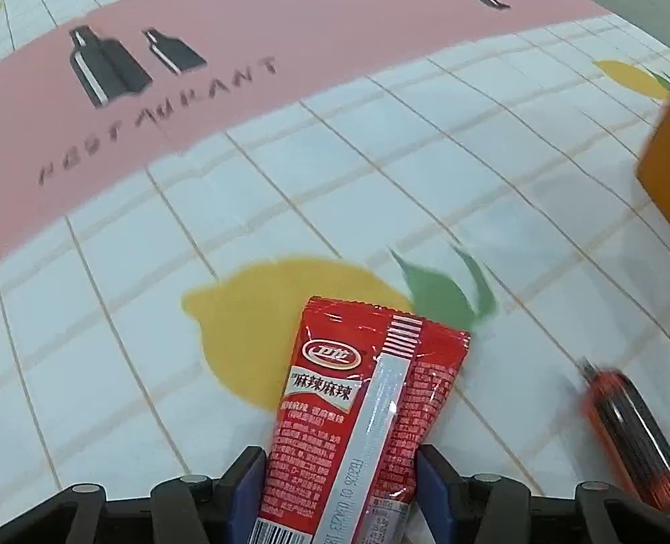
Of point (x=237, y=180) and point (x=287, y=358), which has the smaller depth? Point (x=287, y=358)
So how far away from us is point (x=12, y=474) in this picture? 15.4cm
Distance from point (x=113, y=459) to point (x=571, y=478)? 16.7cm
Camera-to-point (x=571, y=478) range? 15.1cm
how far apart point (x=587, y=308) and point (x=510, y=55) 21.1cm
